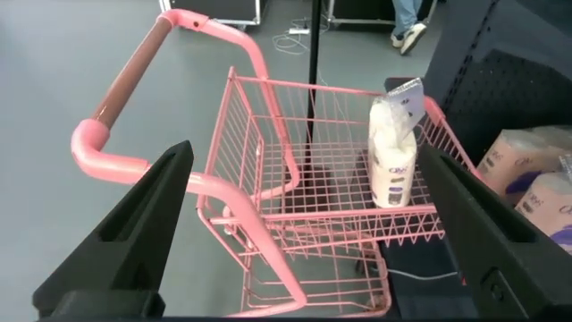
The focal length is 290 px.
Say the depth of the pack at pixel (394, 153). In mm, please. 501 millimeters
